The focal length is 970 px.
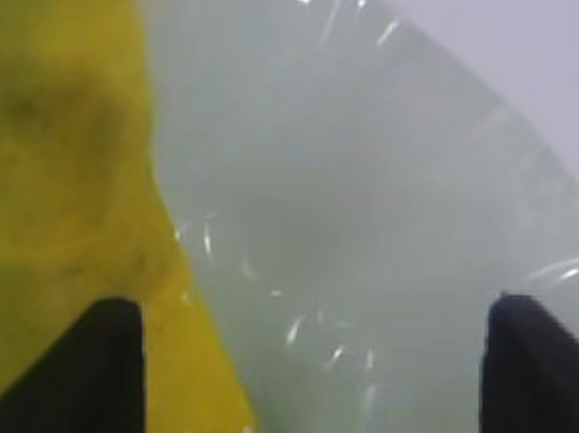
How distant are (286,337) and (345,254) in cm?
2.1

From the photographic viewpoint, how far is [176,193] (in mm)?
197

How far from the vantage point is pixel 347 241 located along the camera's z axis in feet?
0.686

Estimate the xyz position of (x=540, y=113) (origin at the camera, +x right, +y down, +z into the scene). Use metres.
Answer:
(0.072, -0.030, 0.277)

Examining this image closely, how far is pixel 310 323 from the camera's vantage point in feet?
0.685

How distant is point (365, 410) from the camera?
0.696 ft

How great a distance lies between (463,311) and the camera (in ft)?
0.717

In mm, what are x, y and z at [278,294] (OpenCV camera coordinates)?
(-2, 16, 206)

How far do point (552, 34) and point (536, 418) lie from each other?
21.0 centimetres

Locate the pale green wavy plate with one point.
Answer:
[416, 184]

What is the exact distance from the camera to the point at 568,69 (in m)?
0.288

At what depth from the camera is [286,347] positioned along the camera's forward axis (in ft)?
0.676

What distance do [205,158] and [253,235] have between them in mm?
19

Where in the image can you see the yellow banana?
(32, 124)

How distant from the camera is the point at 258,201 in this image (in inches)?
7.94
